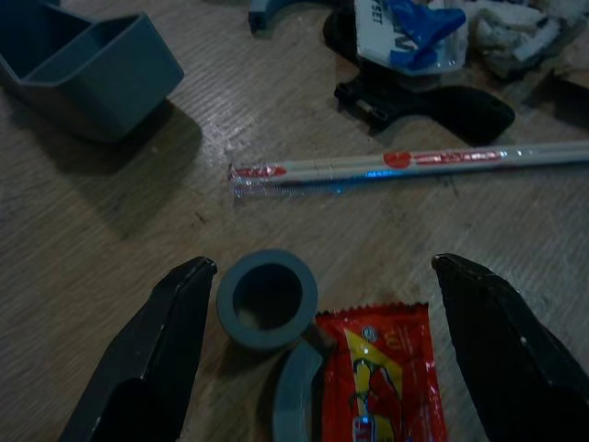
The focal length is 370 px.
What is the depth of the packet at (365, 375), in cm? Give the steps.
Actual size ~ 3.4 cm
Edges: (324, 378), (435, 372)
Size in pixels = sqrt((435 - 324)**2 + (378 - 372)**2) = 111 px
Distance = focal length * actual size / size in pixels = 370 * 3.4 / 111 = 11.3 cm
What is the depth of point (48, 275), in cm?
14.5
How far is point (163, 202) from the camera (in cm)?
16.1
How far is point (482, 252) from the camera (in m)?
0.144
